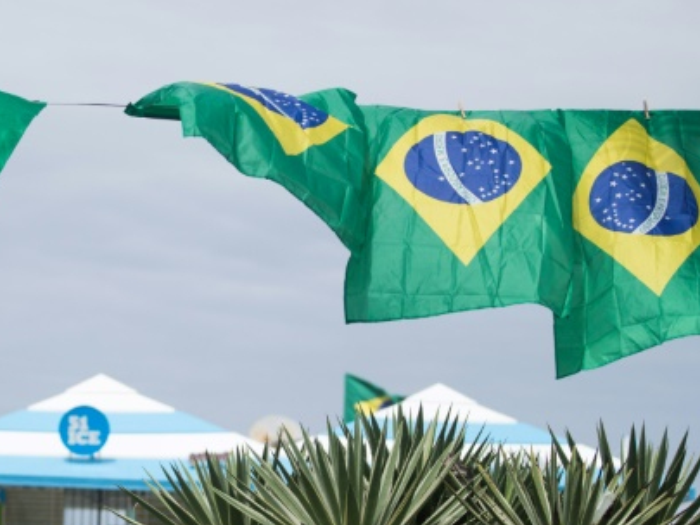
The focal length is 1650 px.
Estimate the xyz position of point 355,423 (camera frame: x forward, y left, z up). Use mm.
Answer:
(10228, -32, -1002)

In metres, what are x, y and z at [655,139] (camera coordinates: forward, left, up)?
(12.73, -2.31, 0.94)

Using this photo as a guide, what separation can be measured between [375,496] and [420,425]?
1219mm

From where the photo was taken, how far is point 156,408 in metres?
22.4

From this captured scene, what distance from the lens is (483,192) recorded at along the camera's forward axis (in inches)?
486

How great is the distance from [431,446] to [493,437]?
12.9 meters

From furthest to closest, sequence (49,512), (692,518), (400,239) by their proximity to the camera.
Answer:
(49,512)
(400,239)
(692,518)

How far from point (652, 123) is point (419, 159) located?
73.7 inches

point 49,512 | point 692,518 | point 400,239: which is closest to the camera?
point 692,518

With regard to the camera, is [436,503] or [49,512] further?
[49,512]

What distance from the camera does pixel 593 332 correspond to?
12216 mm

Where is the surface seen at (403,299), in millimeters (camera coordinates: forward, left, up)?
(11979, -386, -269)

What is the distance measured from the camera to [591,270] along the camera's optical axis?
40.4 ft

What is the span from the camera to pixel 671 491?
10298 mm

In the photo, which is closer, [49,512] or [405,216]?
[405,216]

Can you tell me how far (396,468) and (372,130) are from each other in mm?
3042

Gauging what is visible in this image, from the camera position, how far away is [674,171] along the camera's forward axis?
12.7 metres

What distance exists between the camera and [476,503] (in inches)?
402

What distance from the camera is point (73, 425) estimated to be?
20.7m

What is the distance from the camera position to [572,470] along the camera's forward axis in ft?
31.7

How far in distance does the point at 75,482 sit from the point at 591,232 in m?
9.25

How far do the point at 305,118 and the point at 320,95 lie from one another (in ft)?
1.31
